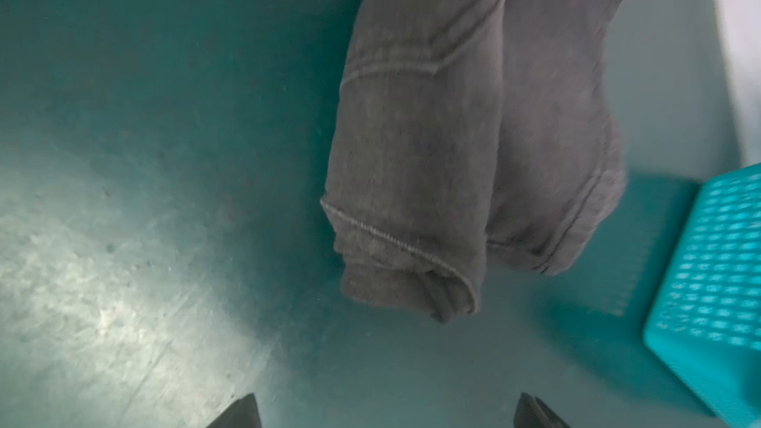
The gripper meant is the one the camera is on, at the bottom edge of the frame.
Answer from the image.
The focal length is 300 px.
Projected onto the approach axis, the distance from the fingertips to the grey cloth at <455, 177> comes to 60mm.
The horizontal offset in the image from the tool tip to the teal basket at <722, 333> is 296mm right.
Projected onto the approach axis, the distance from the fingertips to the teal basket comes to 139mm.
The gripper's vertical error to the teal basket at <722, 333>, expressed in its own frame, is 86mm down.
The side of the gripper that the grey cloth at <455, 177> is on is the right.
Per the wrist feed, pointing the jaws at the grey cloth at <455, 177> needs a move up.
